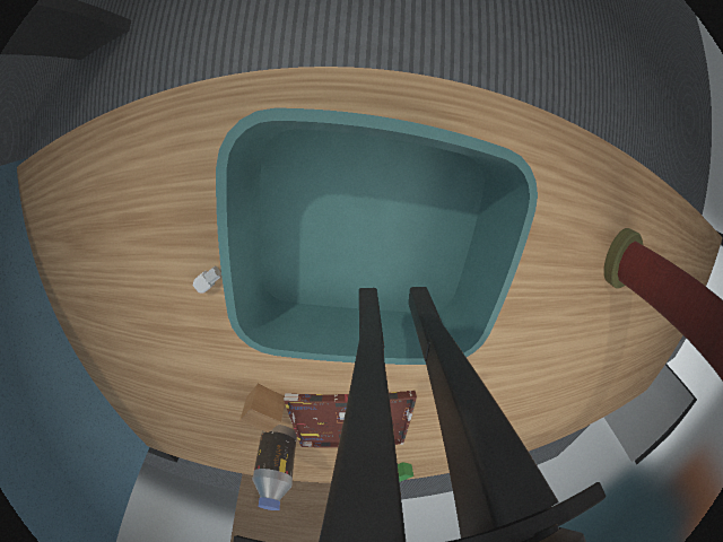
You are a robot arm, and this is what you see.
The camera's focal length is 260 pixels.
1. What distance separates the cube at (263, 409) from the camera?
278 mm
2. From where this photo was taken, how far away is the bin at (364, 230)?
220 mm
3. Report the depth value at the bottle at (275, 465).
286 mm
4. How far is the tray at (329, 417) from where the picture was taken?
339 mm
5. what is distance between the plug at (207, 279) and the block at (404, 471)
506 mm
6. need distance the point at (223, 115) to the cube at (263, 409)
319 mm
